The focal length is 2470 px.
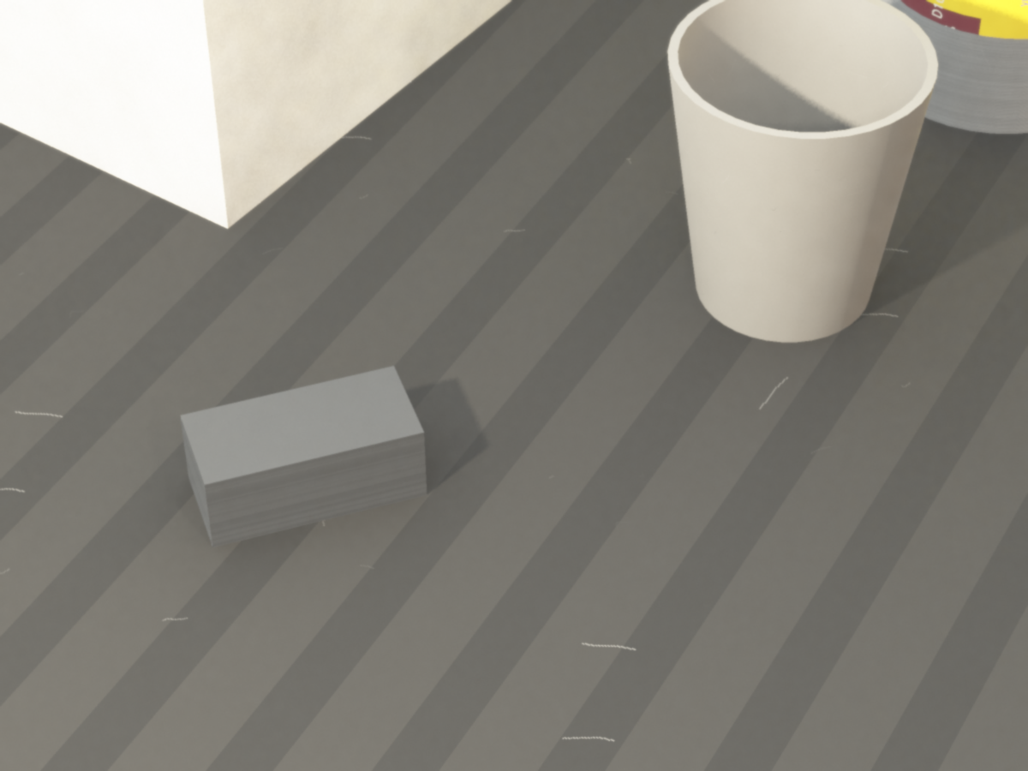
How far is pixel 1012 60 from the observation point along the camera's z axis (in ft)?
2.77

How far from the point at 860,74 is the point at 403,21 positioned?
17.6 centimetres

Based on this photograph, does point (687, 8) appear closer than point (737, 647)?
No

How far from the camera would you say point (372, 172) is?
85.1 cm

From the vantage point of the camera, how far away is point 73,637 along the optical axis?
27.39 inches

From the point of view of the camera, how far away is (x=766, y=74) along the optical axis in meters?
0.79

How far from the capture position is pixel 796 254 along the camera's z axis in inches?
29.66

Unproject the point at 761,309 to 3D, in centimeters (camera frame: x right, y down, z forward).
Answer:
(7.8, -2.4, 77.6)

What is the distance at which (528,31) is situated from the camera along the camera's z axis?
0.91m

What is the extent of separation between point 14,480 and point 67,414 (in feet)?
0.10

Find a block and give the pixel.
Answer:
(304,456)

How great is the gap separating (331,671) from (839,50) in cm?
25.9

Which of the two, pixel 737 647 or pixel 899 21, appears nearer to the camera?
pixel 737 647

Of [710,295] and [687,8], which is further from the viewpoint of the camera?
[687,8]

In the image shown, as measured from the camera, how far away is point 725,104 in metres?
0.79

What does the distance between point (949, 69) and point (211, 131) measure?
0.26 metres

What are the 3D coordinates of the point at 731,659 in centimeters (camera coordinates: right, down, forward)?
(6.0, 7.6, 68.8)

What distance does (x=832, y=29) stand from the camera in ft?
2.55
